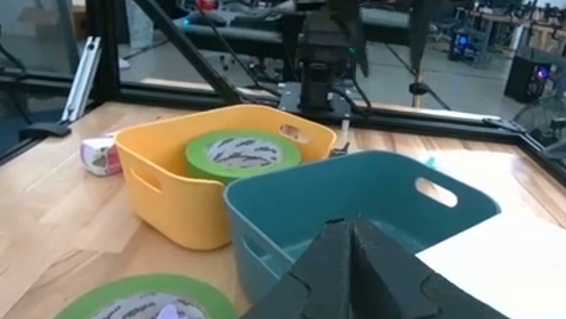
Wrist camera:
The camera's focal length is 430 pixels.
Between the spot at (266, 182) and the spot at (534, 188), the lens is nearest to the spot at (266, 182).
The spot at (182, 189) and the spot at (51, 61) differ in depth, and the closer of them is the spot at (182, 189).
The distance from the camera to the spot at (335, 103) is 751 mm.
Measured from the camera, the spot at (71, 245) is 387 mm away.
The spot at (73, 157) sits 551 mm from the camera.
Between the spot at (71, 245) and the spot at (534, 188), the distance is 563 mm.
The vector from the spot at (266, 182) to the spot at (51, 61) has a length of 929 mm.
